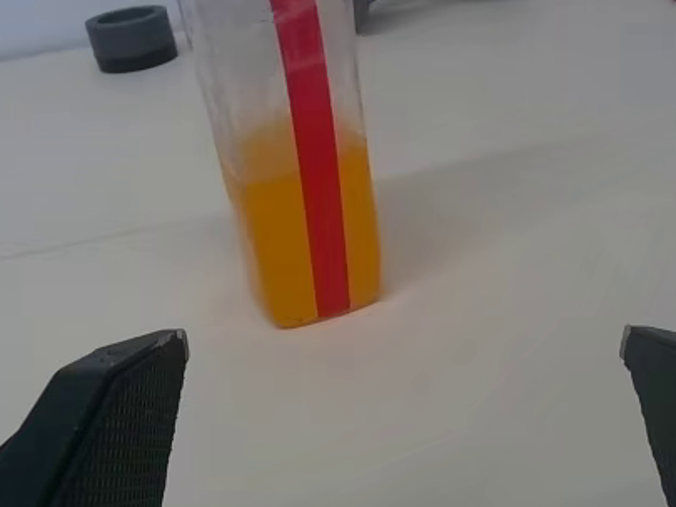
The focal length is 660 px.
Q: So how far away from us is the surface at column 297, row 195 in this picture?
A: It's roughly 8.0 in from the lens.
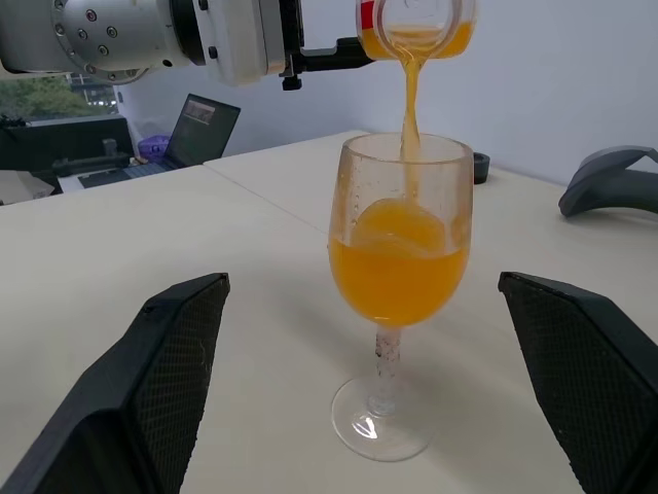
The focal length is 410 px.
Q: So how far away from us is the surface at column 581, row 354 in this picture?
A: It's roughly 2.8 in from the lens.
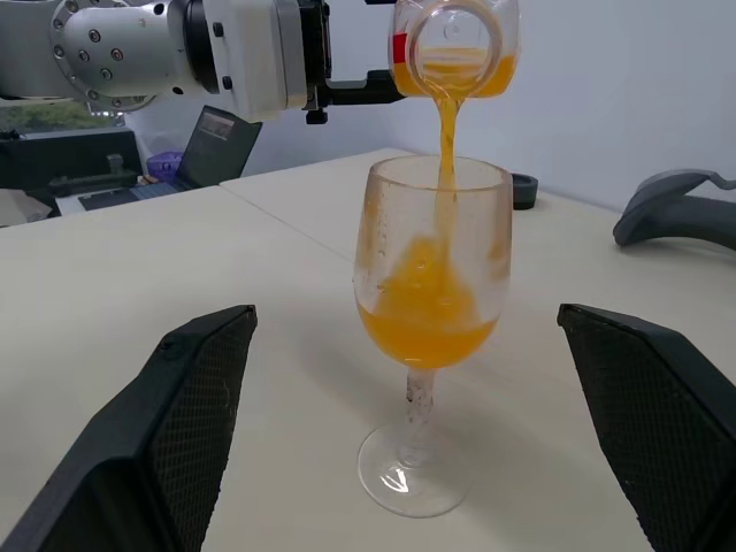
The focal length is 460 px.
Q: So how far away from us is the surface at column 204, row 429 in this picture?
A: It's roughly 2.9 in from the lens.
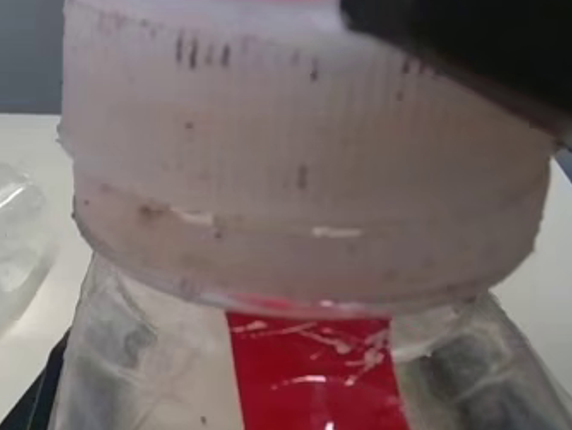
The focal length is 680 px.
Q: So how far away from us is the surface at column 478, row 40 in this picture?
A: It's roughly 1.8 in from the lens.
